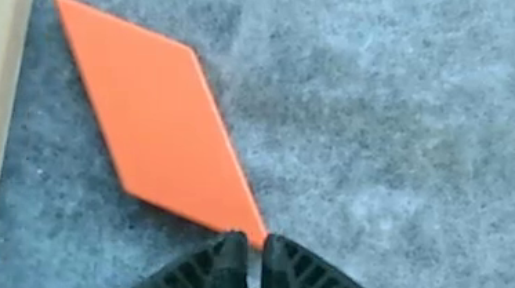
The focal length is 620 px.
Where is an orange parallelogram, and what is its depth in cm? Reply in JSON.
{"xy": [160, 119], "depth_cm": 13.5}
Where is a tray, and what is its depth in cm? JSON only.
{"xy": [0, 36], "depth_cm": 13.7}
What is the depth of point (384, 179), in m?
0.147
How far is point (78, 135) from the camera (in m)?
0.143
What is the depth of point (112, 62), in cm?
13.7
